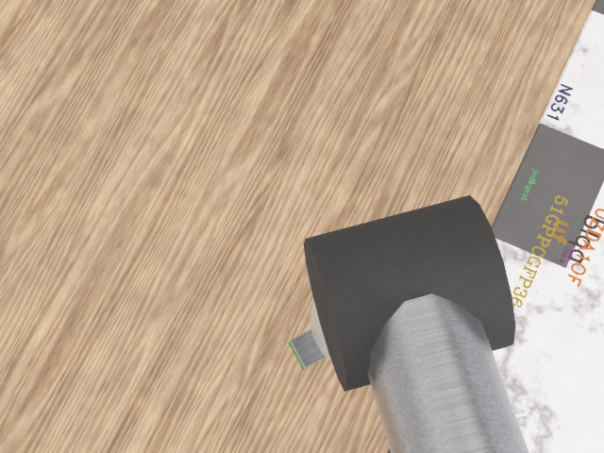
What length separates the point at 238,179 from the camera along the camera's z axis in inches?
89.35

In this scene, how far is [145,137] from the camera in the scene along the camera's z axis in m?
2.30

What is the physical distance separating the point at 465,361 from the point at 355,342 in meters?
0.05

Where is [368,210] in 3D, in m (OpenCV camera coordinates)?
(0.104, -0.024, 2.247)

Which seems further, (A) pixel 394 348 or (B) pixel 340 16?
(B) pixel 340 16

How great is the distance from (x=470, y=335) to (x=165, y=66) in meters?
1.73

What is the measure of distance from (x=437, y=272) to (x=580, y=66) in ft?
2.21

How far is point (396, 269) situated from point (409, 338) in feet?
0.11

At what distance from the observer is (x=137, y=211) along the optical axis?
2.25 m

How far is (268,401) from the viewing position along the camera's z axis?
213.4 cm

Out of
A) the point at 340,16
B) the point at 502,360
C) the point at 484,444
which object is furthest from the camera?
the point at 340,16

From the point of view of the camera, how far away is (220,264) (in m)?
2.22

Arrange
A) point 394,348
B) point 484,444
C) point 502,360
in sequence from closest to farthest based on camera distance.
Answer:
point 484,444 < point 394,348 < point 502,360

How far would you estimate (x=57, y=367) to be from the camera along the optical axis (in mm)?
2157

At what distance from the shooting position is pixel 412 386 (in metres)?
0.65

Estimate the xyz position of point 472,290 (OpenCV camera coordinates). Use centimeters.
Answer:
(8.0, 3.0, 68.2)

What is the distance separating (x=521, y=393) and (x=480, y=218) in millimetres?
527

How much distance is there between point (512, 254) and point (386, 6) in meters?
1.21

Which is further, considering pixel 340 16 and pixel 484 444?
pixel 340 16

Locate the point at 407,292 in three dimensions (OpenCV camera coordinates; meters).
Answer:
(0.049, 0.031, 0.678)

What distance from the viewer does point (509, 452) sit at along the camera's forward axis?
24.78 inches

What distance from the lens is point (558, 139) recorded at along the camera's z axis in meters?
1.28

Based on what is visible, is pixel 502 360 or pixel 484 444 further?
pixel 502 360
